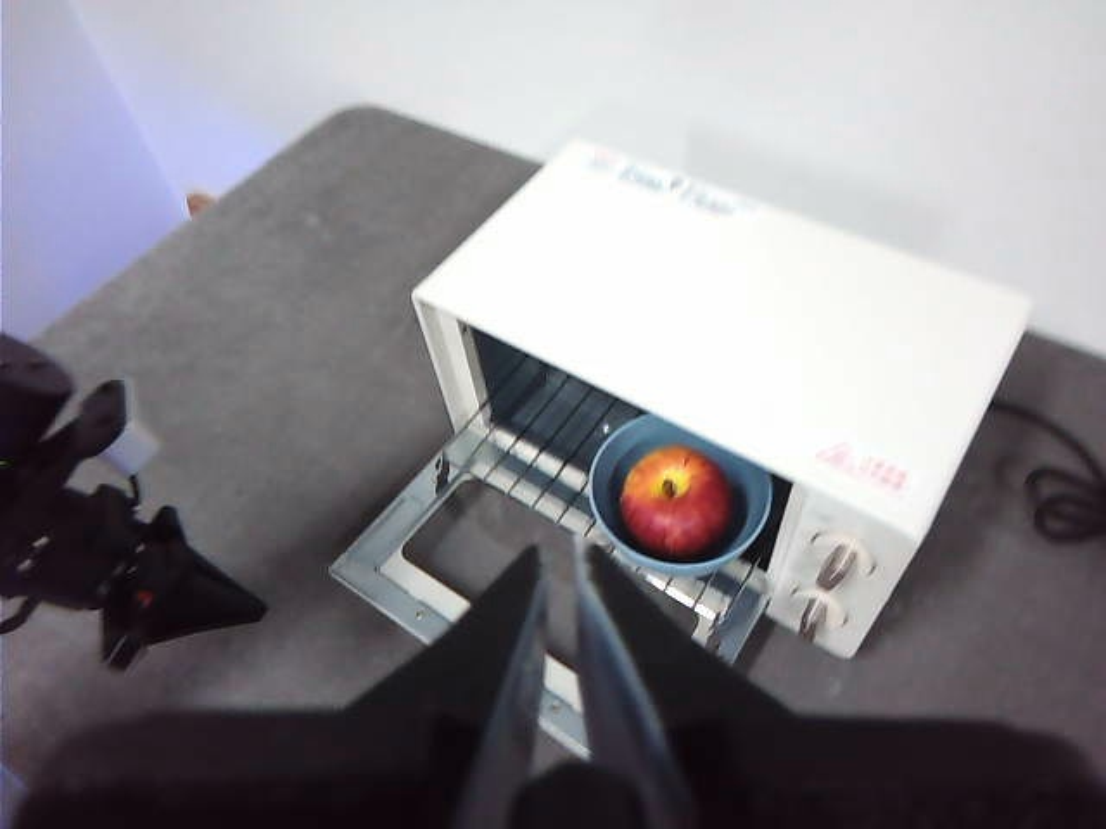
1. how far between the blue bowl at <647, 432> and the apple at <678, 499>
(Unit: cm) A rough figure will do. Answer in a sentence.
The segment joining the blue bowl at <647, 432> and the apple at <678, 499> has a length of 6 centimetres.
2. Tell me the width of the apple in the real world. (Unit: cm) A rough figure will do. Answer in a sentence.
The span of the apple from edge to edge is 7 centimetres.
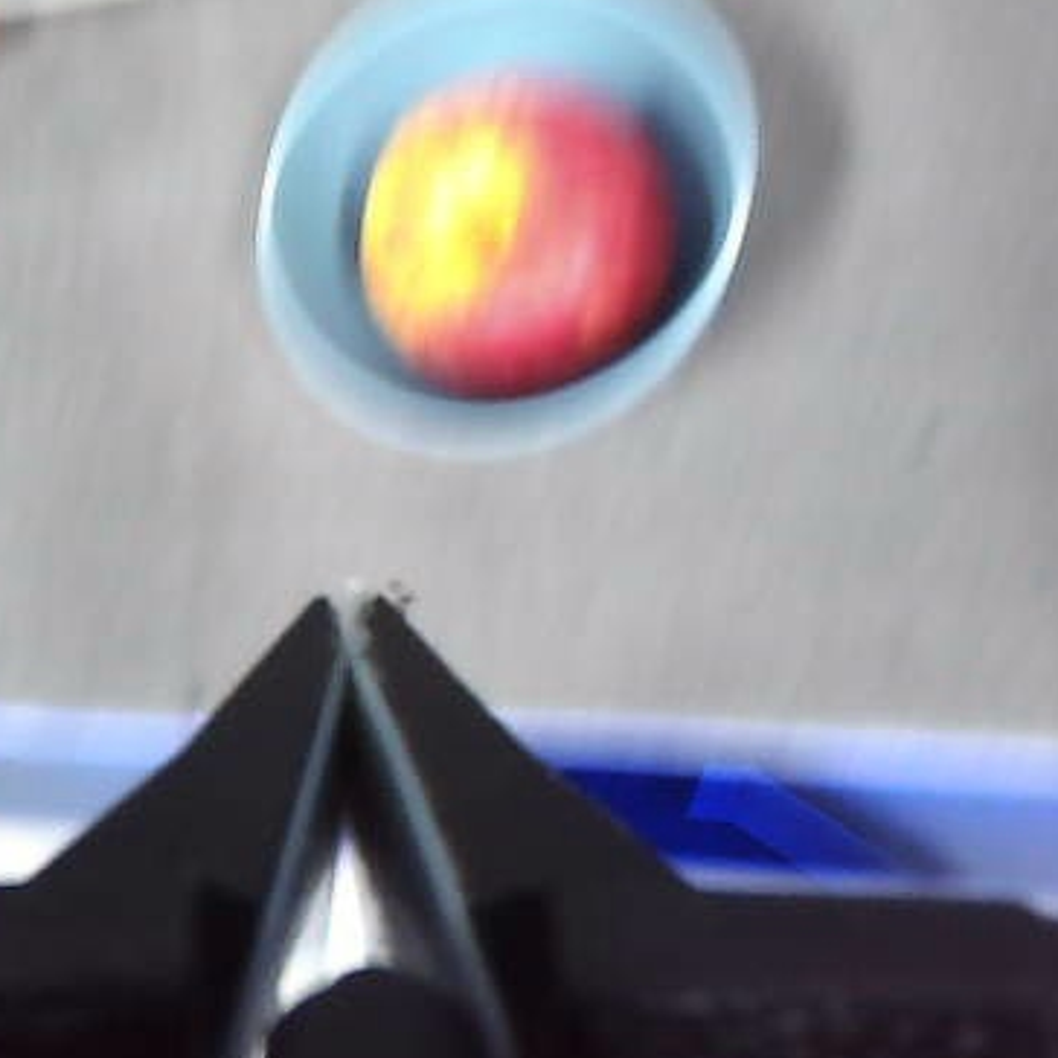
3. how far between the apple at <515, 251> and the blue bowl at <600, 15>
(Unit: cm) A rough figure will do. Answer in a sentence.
The segment joining the apple at <515, 251> and the blue bowl at <600, 15> has a length of 7 centimetres.
